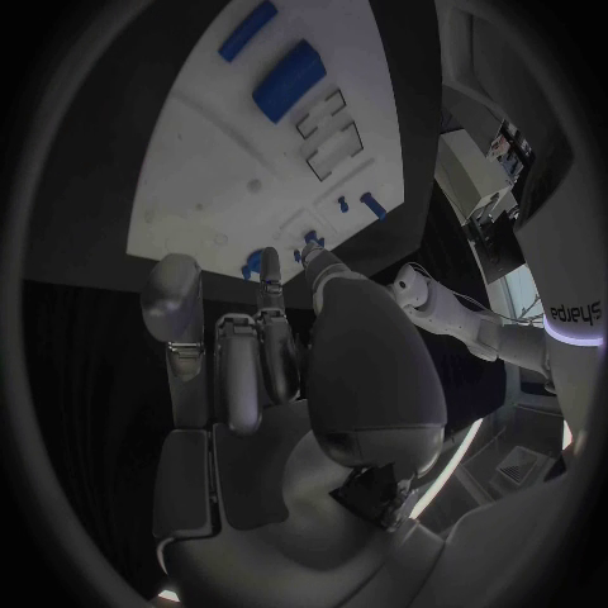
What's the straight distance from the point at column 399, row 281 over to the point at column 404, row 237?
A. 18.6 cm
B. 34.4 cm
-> A
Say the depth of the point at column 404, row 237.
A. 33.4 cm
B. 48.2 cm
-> B
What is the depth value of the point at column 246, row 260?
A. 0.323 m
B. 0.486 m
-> A
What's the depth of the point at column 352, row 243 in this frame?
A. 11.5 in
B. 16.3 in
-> B
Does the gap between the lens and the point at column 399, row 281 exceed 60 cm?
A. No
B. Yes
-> A
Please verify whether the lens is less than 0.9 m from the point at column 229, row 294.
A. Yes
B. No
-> A
